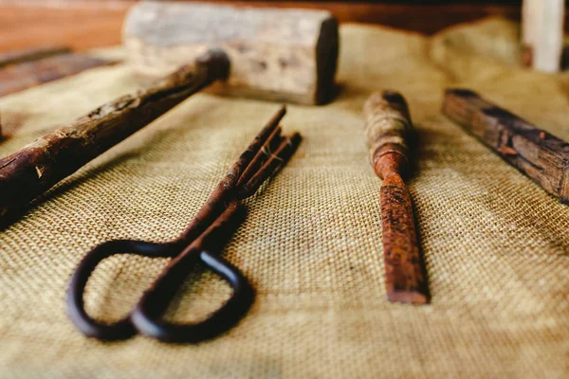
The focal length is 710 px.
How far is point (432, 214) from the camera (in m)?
0.502
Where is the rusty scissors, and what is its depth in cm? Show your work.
Pixel: (191, 253)
Opposite edges: (111, 338), (299, 135)
Apparent size = sqrt((299 - 111)**2 + (338 - 135)**2) = 277 px
Actual size ~ 16.5 cm
Distance = focal length * actual size / apparent size = 710 * 16.5 / 277 = 42.3 cm
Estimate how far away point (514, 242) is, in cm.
47.1
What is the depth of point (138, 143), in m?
0.634
